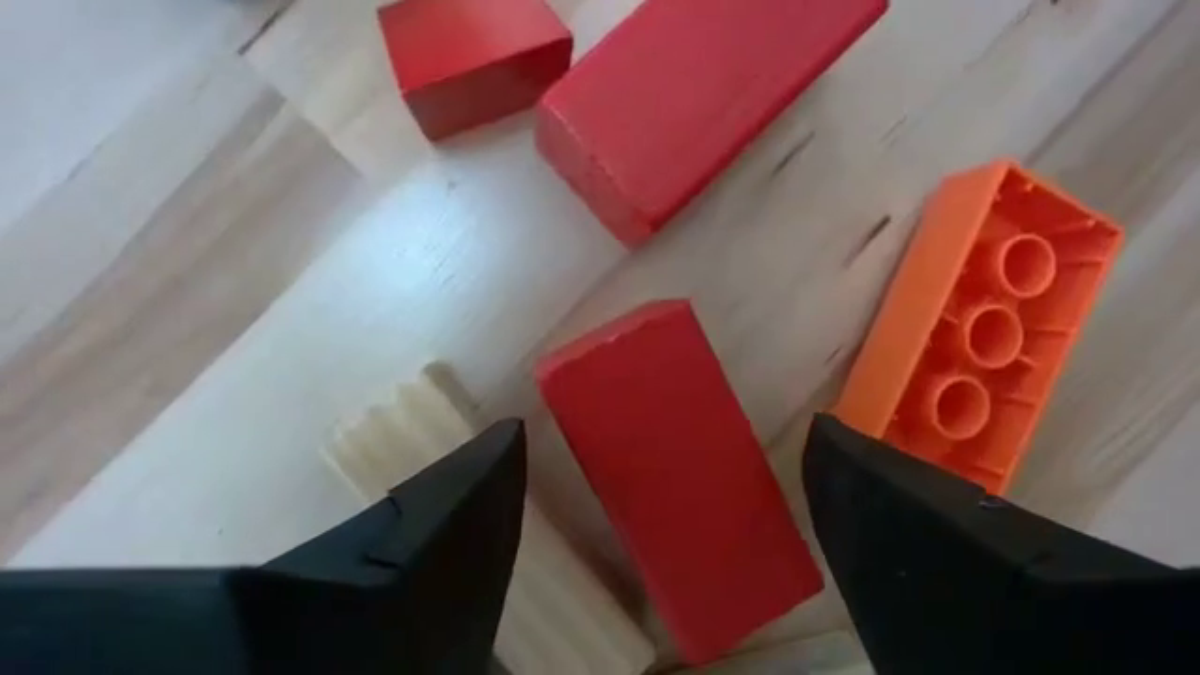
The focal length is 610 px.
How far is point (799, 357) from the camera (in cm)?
13.9
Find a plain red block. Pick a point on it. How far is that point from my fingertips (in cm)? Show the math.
Where the fingertips would meet: pixel (662, 449), depth ≈ 11.0 cm
Plain red block: pixel (677, 467), depth ≈ 10.5 cm
Forward = object depth - fingertip depth = 10.5 - 11.0 = -0.5 cm
Right of the fingertips ≈ 0.2 cm
Down from the fingertips ≈ 0.2 cm
Total distance = sqrt(forward^2 + right^2 + down^2) = sqrt((-0.5)^2 + 0.2^2 + 0.2^2) = 0.6 cm
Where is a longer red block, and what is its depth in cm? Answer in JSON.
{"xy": [704, 85], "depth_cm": 10.3}
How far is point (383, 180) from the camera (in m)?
0.124
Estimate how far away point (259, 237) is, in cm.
12.1
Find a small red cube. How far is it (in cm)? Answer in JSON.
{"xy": [469, 55], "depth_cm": 10.8}
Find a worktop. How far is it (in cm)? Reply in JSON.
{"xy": [152, 357], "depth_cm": 11.9}
